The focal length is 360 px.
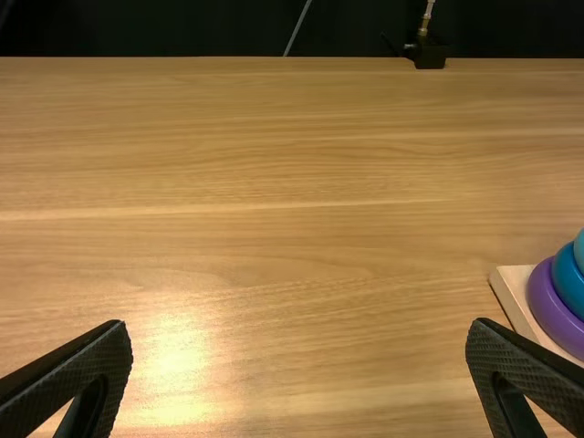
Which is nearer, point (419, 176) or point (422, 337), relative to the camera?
point (422, 337)

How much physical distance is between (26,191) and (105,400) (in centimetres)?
32.1

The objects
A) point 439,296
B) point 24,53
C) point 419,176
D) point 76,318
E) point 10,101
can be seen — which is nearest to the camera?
point 76,318

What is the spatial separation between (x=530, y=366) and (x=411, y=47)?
0.59 meters

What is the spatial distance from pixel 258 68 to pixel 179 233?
0.34 metres

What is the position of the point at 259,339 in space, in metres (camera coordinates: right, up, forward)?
(-0.022, -0.076, 0.222)

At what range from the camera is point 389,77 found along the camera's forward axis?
1.724 ft

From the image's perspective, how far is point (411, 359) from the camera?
216 millimetres

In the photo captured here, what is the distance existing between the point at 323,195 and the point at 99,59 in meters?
0.44

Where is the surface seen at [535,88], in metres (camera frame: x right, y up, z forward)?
(0.352, 0.188, 0.517)

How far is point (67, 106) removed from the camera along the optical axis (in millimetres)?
427

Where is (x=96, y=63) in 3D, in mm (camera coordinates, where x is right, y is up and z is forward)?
(-296, 229, 526)

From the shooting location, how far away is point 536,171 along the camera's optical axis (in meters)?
0.36

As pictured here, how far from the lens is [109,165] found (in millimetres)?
345

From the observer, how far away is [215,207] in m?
0.31

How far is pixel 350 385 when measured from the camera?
20.3cm

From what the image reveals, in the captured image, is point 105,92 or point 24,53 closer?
point 105,92

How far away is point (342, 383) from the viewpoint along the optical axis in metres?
0.20

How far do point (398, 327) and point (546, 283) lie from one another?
92mm

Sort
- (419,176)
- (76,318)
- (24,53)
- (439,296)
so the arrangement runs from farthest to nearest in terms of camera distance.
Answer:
(24,53)
(419,176)
(439,296)
(76,318)

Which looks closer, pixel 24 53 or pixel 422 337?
pixel 422 337

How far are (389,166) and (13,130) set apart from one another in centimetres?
40.6

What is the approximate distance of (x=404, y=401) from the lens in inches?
7.79
